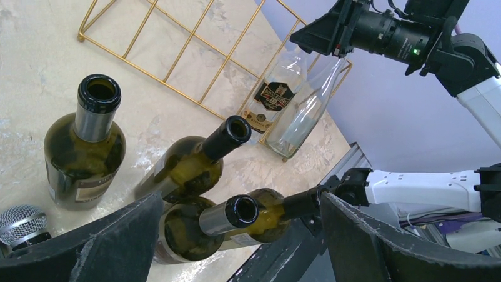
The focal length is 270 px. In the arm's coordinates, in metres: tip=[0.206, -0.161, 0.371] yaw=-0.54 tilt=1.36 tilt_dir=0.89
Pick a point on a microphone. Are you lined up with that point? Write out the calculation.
Microphone: at (20, 225)
Going straight down, the gripper lands at: (123, 256)
Offset right in the image ~ -0.132 m
Offset up in the image ~ 0.024 m
Image right, in the arm's axes = (cos(yaw), sin(yaw)) = (cos(-0.54), sin(-0.54)) = (0.858, -0.514)
Image up, in the arm's axes = (-sin(yaw), cos(yaw)) = (0.514, 0.858)
Move = offset right * image right + offset up * image up = -0.132 * (0.858, -0.514) + 0.024 * (0.514, 0.858) = (-0.101, 0.088) m
Goal = tip + move = (0.206, -0.161) + (-0.101, 0.088) = (0.105, -0.073) m
Length of the move = sqrt((-0.101)**2 + 0.088**2) = 0.134 m
Lined up (within 0.02 m)? 0.134 >= 0.02, so no
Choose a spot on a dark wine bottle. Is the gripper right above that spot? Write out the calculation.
Dark wine bottle: at (183, 175)
Going straight down, the gripper lands at: (123, 256)
Offset right in the image ~ 0.018 m
Offset up in the image ~ 0.074 m
Image right, in the arm's axes = (cos(yaw), sin(yaw)) = (cos(-0.54), sin(-0.54)) = (0.858, -0.514)
Image up, in the arm's axes = (-sin(yaw), cos(yaw)) = (0.514, 0.858)
Move = offset right * image right + offset up * image up = 0.018 * (0.858, -0.514) + 0.074 * (0.514, 0.858) = (0.053, 0.054) m
Goal = tip + move = (0.206, -0.161) + (0.053, 0.054) = (0.259, -0.107) m
Length of the move = sqrt(0.053**2 + 0.054**2) = 0.076 m
Lined up (within 0.02 m)? 0.076 >= 0.02, so no
